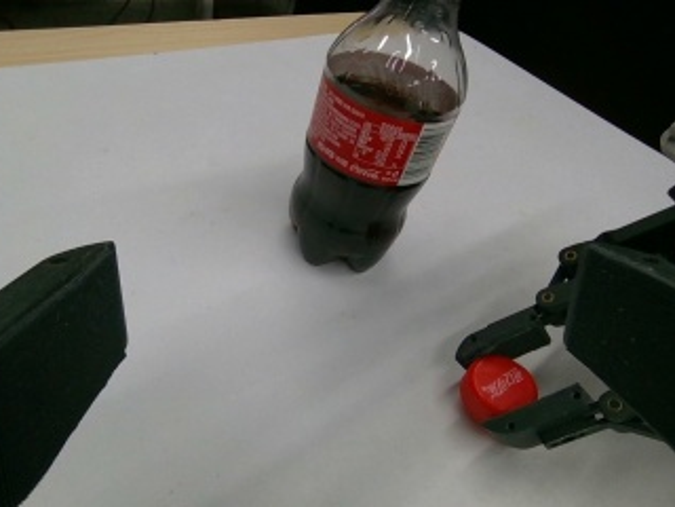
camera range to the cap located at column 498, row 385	19.9 centimetres.
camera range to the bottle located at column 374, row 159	20.0 centimetres.
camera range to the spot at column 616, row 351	8.5 centimetres.
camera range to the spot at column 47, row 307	6.6 centimetres.
